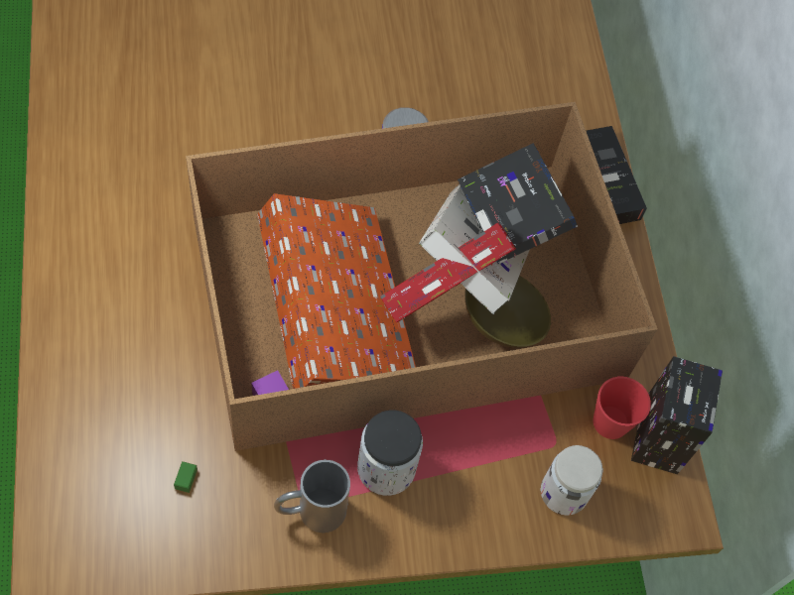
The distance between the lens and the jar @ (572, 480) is 164 cm.
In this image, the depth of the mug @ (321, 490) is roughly 171 cm.
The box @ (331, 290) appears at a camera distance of 175 cm.
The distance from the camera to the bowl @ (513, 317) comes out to 184 cm.
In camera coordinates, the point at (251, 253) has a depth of 188 cm.
